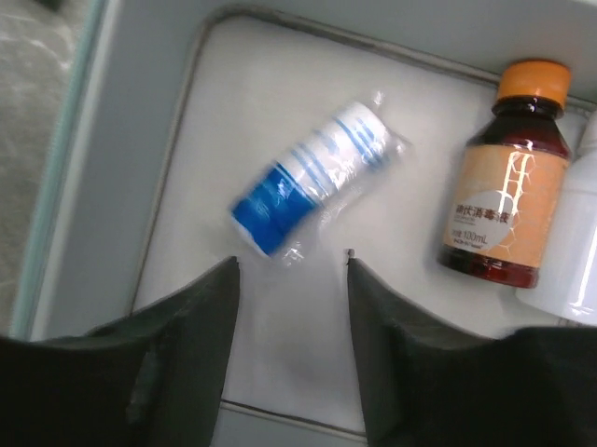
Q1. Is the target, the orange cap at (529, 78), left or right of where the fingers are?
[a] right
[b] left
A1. [a] right

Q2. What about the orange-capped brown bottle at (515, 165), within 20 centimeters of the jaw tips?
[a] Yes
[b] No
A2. [a] Yes

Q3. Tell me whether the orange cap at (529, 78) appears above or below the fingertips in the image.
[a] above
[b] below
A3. [a] above

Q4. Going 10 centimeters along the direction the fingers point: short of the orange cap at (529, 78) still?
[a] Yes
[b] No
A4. [b] No

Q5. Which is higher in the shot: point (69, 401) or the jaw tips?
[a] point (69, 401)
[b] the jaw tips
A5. [b] the jaw tips

